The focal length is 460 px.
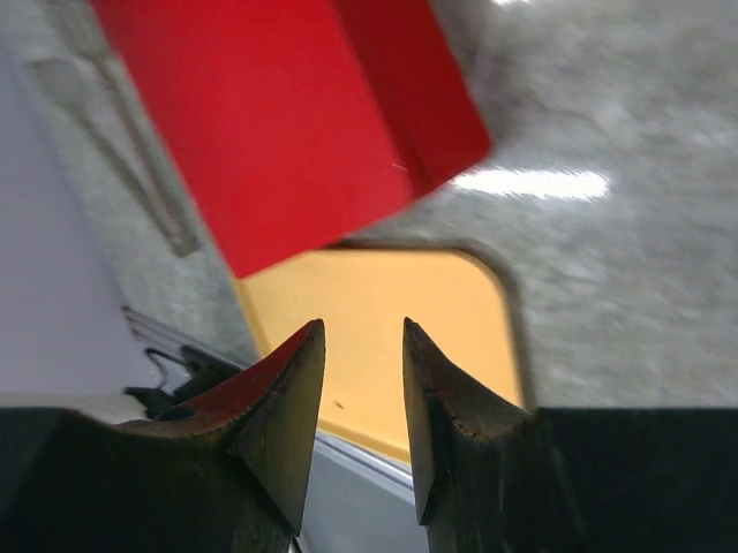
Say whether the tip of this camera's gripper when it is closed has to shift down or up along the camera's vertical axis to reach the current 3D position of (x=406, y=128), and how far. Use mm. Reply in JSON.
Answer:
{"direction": "up", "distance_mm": 85}

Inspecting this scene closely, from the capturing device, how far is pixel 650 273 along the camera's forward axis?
230mm

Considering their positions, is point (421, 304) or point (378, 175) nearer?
point (378, 175)

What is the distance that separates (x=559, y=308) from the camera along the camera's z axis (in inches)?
10.67

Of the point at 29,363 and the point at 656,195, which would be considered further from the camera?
the point at 29,363

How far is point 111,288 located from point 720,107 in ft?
2.795

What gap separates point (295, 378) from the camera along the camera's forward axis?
10.5 centimetres

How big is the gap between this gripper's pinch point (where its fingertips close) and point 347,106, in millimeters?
113

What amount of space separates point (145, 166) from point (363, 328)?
1.072 feet

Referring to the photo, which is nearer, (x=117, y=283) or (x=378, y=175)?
(x=378, y=175)

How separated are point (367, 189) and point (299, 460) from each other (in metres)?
0.143

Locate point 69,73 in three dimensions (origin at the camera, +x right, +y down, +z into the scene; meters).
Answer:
(-0.360, -0.235, 0.523)

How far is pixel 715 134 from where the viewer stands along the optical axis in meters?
0.189

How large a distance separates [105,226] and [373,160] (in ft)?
2.053

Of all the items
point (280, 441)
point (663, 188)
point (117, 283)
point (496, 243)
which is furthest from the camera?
point (117, 283)

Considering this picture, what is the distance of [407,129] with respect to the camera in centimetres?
20.7

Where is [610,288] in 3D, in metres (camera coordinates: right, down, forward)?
(0.128, 0.008, 0.246)

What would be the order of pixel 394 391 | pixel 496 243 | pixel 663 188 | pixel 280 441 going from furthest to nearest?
pixel 394 391
pixel 496 243
pixel 663 188
pixel 280 441

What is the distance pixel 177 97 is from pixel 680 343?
1.073 ft

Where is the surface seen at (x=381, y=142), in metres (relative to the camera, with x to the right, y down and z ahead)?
(0.002, -0.060, 0.207)

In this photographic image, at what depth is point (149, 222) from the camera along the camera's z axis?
579mm

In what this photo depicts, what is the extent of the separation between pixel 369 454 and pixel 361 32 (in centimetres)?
42.3

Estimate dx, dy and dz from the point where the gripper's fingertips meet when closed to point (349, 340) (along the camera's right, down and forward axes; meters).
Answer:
(-0.020, 0.042, 0.267)

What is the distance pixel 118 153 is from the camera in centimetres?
54.0

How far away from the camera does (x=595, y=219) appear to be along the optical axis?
0.235 metres

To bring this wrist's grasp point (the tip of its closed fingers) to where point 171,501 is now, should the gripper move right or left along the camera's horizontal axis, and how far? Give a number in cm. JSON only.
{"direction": "left", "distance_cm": 1.9}

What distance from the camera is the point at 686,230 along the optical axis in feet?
0.692
